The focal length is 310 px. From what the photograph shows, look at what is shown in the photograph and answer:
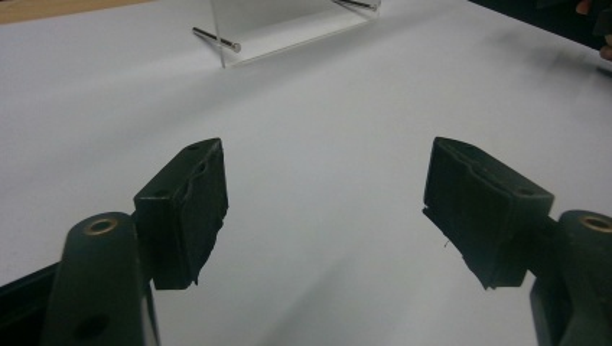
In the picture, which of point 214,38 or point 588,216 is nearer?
point 588,216

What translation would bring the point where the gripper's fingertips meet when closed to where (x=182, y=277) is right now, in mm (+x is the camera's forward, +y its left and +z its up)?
(-31, 35, -30)

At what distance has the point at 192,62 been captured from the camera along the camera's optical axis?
0.919ft

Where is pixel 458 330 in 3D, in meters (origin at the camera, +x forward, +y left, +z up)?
(0.158, -0.077, -0.080)

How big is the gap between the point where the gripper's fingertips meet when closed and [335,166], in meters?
0.116

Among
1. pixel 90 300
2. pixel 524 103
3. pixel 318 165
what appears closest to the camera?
pixel 90 300

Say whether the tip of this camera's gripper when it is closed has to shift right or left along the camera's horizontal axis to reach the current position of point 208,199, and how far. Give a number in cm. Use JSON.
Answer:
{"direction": "left", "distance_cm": 3.2}

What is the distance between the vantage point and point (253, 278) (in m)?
0.159

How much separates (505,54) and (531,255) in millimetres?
449

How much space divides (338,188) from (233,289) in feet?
0.305

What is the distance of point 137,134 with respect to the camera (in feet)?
0.693

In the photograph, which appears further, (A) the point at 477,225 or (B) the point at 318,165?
(B) the point at 318,165

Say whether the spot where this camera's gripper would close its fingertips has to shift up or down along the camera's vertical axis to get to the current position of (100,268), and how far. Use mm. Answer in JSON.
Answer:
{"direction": "down", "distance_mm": 23}

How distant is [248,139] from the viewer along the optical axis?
0.744 feet

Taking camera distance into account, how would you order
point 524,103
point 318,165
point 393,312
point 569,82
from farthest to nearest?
point 569,82 > point 524,103 > point 318,165 > point 393,312

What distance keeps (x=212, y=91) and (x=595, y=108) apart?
1.367 ft

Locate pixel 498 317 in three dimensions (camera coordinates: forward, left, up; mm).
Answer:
(166, -103, -77)

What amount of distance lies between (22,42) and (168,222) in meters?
0.303

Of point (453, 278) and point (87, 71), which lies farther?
point (87, 71)

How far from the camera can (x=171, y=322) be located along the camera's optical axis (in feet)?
0.456

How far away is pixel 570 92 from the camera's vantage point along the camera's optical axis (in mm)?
371

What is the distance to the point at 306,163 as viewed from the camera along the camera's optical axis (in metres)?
0.220

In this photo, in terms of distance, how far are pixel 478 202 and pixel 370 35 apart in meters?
0.355

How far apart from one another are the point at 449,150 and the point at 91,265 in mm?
91

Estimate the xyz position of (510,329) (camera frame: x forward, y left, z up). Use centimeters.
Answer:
(16.3, -10.7, -8.2)

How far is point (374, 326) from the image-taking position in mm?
153

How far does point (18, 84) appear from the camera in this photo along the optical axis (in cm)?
22.5
